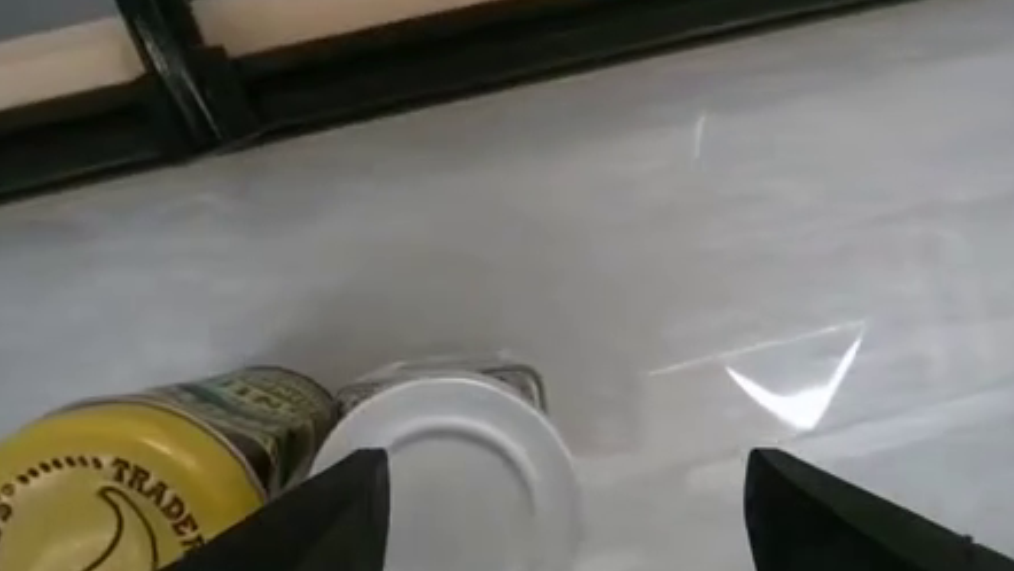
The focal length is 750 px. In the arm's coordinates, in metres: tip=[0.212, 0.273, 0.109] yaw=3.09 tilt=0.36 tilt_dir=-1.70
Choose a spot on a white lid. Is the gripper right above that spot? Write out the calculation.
White lid: at (485, 485)
Going straight down, the gripper lands at: (568, 474)
Gap right in the picture ≈ -0.013 m
Gap up in the picture ≈ -0.002 m
Picture right, in the arm's axes = (cos(yaw), sin(yaw)) = (cos(3.09), sin(3.09)) = (-0.999, 0.052)
Picture up, in the arm's axes = (-sin(yaw), cos(yaw)) = (-0.052, -0.999)
Move = gap right * picture right + gap up * picture up = -0.013 * (-0.999, 0.052) + (-0.002) * (-0.052, -0.999) = (0.013, 0.001) m
New position = tip + move = (0.212, 0.273) + (0.013, 0.001) = (0.225, 0.274) m
Length of the move = sqrt(0.013^2 + 0.001^2) = 0.013 m
Lined up (within 0.02 m)? 0.013 < 0.02, so yes
